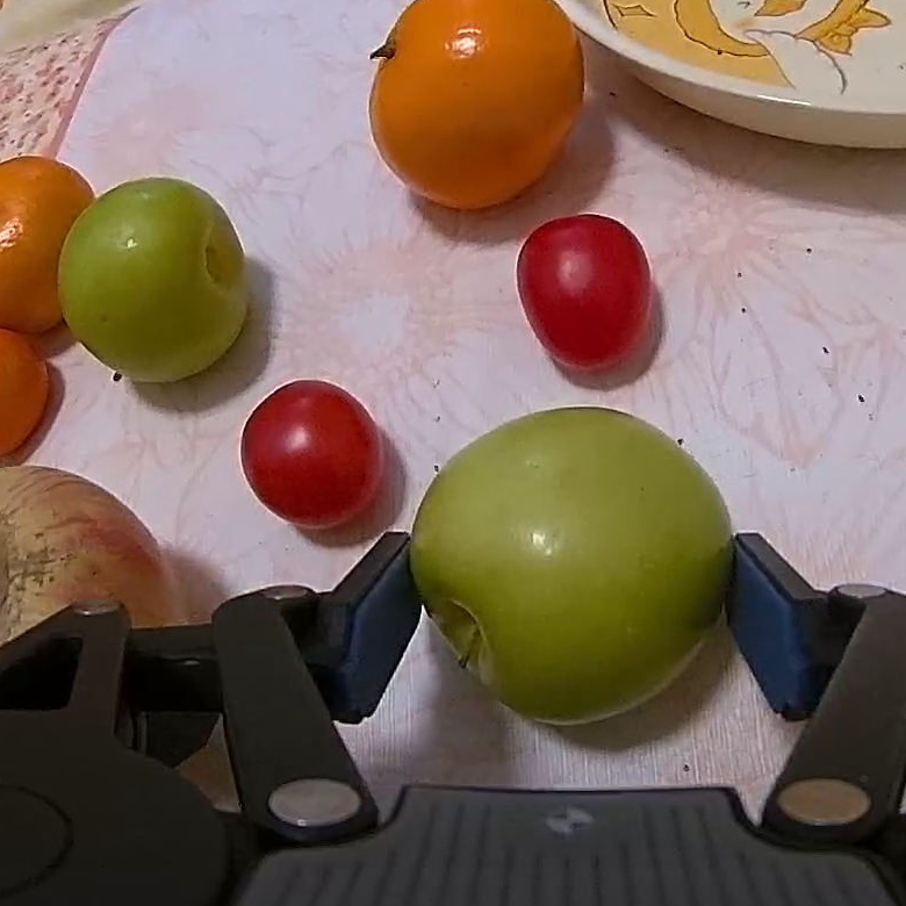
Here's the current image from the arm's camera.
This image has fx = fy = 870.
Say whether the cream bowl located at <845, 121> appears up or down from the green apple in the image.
Up

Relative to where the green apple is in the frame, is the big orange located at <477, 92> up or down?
Up

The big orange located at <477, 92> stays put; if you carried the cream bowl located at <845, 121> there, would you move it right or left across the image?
Left

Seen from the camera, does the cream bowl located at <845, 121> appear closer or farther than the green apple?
Farther

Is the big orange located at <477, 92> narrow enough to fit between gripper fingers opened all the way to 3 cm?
Nope

